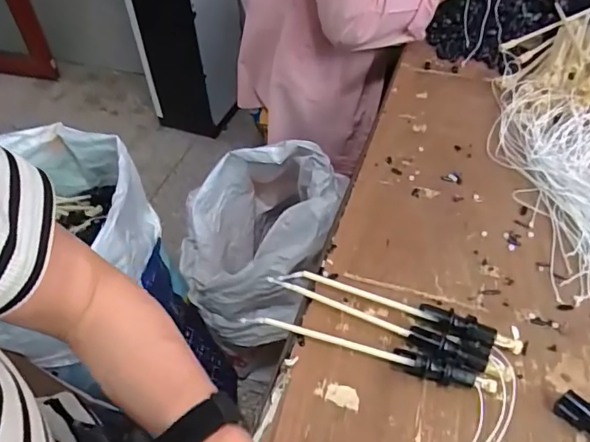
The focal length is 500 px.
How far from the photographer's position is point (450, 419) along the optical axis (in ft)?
1.370

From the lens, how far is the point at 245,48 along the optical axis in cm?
103.8

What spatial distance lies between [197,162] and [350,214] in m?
1.103

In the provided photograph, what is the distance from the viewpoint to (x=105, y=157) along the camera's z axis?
763 mm

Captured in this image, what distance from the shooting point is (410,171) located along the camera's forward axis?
61.9 cm

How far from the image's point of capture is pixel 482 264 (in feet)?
1.703

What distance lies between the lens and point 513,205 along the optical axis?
0.573 meters

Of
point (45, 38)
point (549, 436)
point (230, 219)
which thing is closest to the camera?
point (549, 436)

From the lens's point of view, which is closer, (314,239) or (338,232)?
(338,232)

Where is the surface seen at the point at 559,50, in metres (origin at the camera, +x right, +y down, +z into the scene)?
(0.370, -0.239, 0.724)

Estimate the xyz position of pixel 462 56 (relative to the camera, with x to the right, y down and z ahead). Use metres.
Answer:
(0.255, -0.252, 0.780)

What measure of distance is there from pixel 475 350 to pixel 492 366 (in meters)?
0.018

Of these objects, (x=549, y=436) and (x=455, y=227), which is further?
(x=455, y=227)

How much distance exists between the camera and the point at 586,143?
612 millimetres

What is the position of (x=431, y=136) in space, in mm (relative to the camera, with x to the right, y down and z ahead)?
(176, -110, 660)

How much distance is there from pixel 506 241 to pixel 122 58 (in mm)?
1458

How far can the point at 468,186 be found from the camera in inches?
23.35

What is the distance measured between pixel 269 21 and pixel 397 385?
27.30 inches

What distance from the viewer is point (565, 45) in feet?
2.384

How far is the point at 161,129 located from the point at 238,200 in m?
0.898

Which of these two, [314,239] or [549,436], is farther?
[314,239]

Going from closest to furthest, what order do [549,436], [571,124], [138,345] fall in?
[138,345], [549,436], [571,124]

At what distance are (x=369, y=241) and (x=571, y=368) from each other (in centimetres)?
20.9
